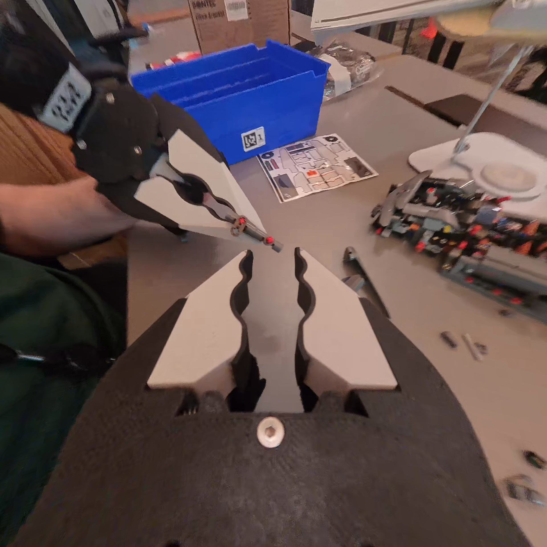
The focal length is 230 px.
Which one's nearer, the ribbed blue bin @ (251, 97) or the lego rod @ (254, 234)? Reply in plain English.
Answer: Should be the lego rod.
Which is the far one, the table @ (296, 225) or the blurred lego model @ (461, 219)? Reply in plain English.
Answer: I'd go with the table.
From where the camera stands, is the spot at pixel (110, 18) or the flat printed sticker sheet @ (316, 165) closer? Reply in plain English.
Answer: The flat printed sticker sheet @ (316, 165), by the look of it.
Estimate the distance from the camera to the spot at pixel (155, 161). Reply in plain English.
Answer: I'd say 0.187 m.
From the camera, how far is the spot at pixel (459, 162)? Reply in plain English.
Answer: Its depth is about 0.345 m.
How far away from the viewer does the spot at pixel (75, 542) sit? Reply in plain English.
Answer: Roughly 0.036 m.
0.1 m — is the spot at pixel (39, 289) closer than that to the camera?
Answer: No
